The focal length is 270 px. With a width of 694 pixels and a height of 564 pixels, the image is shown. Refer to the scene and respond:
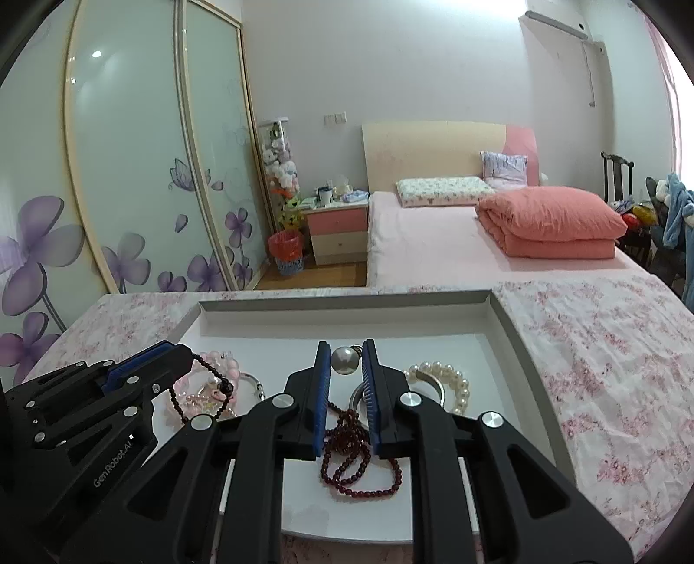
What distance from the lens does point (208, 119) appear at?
50.68 inches

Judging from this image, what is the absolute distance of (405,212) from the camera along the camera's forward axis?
1531mm

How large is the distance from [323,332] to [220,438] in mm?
199

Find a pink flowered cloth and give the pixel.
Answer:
(607, 346)

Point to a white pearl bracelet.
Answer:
(453, 384)

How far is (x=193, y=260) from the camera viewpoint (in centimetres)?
128.2

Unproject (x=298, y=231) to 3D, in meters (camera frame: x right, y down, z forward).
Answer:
(-0.374, -0.384, 2.029)

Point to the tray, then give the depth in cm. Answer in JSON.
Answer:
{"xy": [347, 303], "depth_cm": 26.3}

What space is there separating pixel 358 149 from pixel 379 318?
1977mm

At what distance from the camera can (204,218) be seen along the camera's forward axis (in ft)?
4.52

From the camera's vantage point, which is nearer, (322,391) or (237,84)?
(322,391)

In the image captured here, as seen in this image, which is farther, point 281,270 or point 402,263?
point 281,270

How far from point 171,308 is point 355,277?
1538 millimetres

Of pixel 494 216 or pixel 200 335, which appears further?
pixel 494 216

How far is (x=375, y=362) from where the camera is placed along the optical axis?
3.91 inches

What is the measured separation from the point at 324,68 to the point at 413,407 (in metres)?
2.30

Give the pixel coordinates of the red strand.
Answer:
[360,460]

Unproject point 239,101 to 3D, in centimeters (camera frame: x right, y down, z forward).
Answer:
(-83.8, -140.8, 162.0)

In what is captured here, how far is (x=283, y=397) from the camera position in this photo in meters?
0.08

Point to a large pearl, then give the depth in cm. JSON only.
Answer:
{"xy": [346, 360], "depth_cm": 11.9}

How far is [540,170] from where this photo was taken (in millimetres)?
1753

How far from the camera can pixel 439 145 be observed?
69.72 inches
